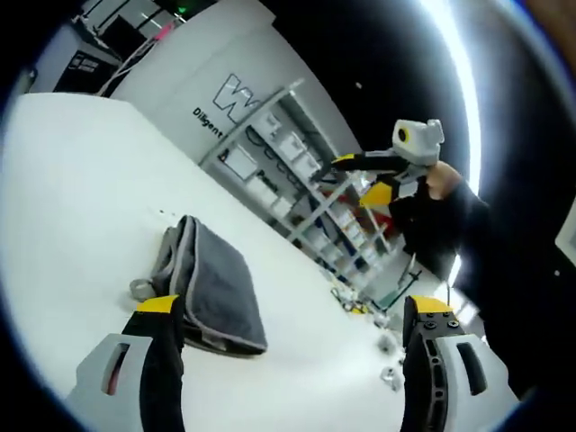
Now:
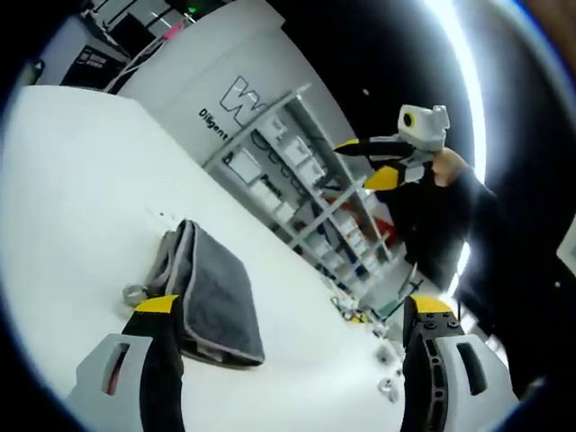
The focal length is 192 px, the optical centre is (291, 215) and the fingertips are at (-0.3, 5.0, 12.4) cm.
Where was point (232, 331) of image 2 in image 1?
[234, 320]
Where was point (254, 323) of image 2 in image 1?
[255, 312]
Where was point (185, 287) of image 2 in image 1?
[189, 279]
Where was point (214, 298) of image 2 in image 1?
[216, 289]
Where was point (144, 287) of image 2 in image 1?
[149, 280]
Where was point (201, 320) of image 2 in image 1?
[204, 309]
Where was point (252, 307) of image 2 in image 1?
[253, 297]
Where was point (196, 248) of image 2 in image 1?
[198, 242]
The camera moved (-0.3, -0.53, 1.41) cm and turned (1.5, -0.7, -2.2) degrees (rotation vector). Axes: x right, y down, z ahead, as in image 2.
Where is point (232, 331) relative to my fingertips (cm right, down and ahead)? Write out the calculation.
Same point in image 1: (234, 320)
Lens distortion: too large to triangulate
Estimated depth ~ 20.0 cm
Right of the camera ~ -7.3 cm
Down from the camera ~ 14.6 cm
Offset = (right, down, depth) - fingertips = (-7.3, 14.6, 20.0) - (-0.3, 5.0, 12.4) = (-7.0, 9.6, 7.6) cm
Between the fingers? no
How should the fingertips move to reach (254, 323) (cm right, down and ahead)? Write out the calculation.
Same point in image 1: (255, 312)
Lens distortion: too large to triangulate
Estimated depth ~ 25.8 cm
Right of the camera ~ -5.7 cm
Down from the camera ~ 16.7 cm
Offset = (right, down, depth) - fingertips = (-5.7, 16.7, 25.8) - (-0.3, 5.0, 12.4) = (-5.4, 11.7, 13.4) cm
Between the fingers? no
